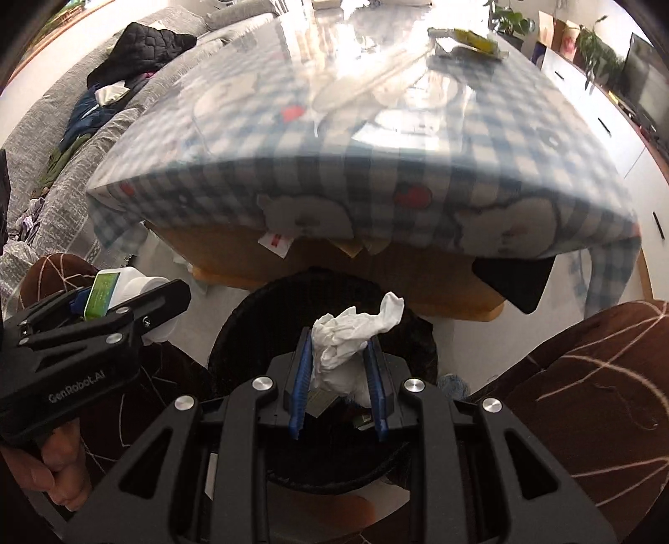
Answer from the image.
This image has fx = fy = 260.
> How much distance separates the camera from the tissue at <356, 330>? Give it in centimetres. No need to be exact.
10 cm
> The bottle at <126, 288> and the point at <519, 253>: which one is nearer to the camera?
the bottle at <126, 288>
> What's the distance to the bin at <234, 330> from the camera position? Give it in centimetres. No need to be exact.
32 cm
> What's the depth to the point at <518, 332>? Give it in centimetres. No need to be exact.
52 cm
